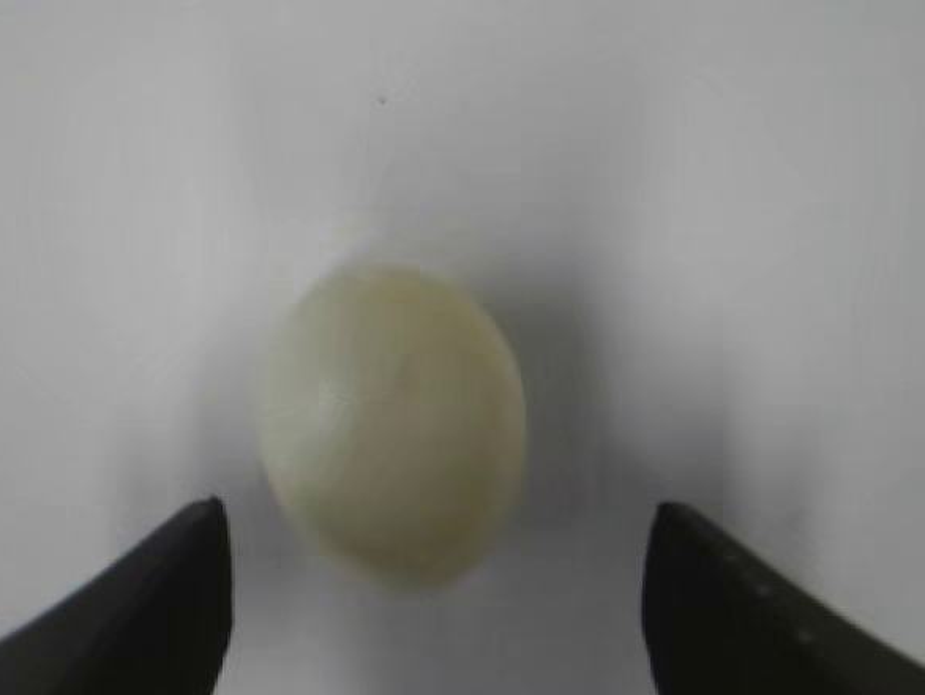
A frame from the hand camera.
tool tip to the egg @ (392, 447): 0.02 m
